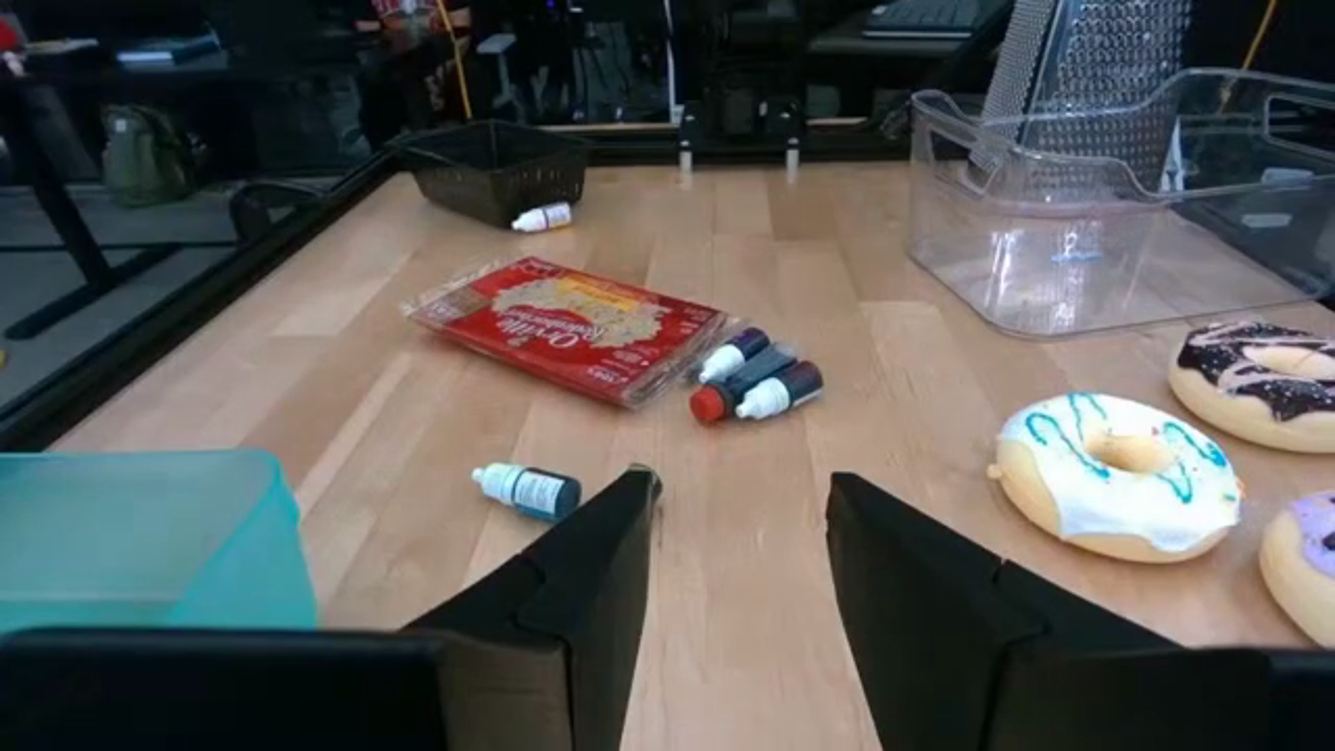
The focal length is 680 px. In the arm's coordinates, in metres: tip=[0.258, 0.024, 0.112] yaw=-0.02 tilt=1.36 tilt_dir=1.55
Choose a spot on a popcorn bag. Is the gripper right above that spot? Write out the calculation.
Popcorn bag: pixel (605, 336)
Going straight down, the gripper lands: below the image
Error right in the image ~ -0.052 m
Error up in the image ~ 0.255 m
Image right, in the arm's axes = (cos(yaw), sin(yaw)) = (cos(-0.02), sin(-0.02)) = (1.000, -0.020)
Image up, in the arm's axes = (-sin(yaw), cos(yaw)) = (0.020, 1.000)
Move = error right * image right + error up * image up = -0.052 * (1.000, -0.020) + 0.255 * (0.020, 1.000) = (-0.047, 0.256) m
New position = tip + move = (0.258, 0.024) + (-0.047, 0.256) = (0.211, 0.280) m
Distance to move = sqrt((-0.047)**2 + 0.256**2) = 0.260 m
Lined up (within 0.02 m)? 0.260 >= 0.02, so no
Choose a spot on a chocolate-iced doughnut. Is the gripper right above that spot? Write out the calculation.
Chocolate-iced doughnut: pixel (1254, 368)
Going straight down, the gripper lands: below the image
Error right in the image ~ 0.261 m
Error up in the image ~ 0.188 m
Image right, in the arm's axes = (cos(yaw), sin(yaw)) = (cos(-0.02), sin(-0.02)) = (1.000, -0.020)
Image up, in the arm's axes = (-sin(yaw), cos(yaw)) = (0.020, 1.000)
Move = error right * image right + error up * image up = 0.261 * (1.000, -0.020) + 0.188 * (0.020, 1.000) = (0.265, 0.183) m
New position = tip + move = (0.258, 0.024) + (0.265, 0.183) = (0.523, 0.207) m
Distance to move = sqrt(0.265**2 + 0.183**2) = 0.322 m
Lined up (within 0.02 m)? 0.322 >= 0.02, so no
